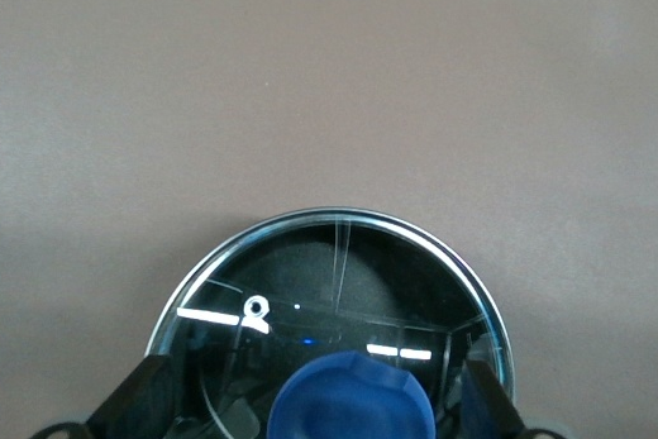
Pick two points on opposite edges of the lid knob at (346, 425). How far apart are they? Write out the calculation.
Real span ~ 5.7 cm
Edges: (267, 425), (434, 425)
Span in pixels = 434 - 267 = 167 px
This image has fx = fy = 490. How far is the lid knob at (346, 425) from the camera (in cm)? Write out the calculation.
Depth = focal length * real span / span in pixels = 490 * 5.7 / 167 = 16.7 cm
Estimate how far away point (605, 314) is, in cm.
32.8
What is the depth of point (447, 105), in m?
0.331
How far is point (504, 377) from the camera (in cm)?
22.4
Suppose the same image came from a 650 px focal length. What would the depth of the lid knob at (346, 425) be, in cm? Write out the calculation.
Depth = focal length * real span / span in pixels = 650 * 5.7 / 167 = 22.2 cm
